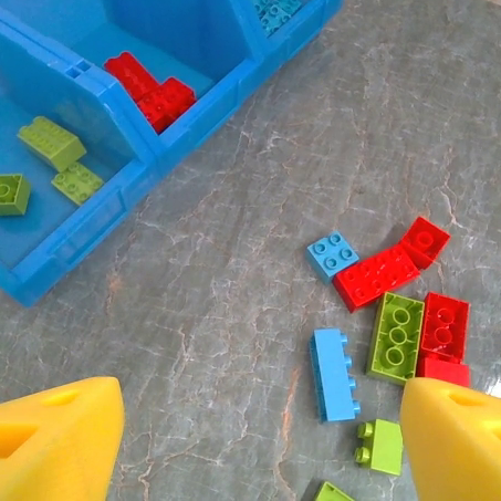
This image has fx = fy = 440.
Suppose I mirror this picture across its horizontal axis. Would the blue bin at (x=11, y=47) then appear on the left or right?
left
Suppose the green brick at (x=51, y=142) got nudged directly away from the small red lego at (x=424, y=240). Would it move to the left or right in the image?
left
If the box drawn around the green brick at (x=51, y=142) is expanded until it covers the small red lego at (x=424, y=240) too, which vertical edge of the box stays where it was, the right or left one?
left
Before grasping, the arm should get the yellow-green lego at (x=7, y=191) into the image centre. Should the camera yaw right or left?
left
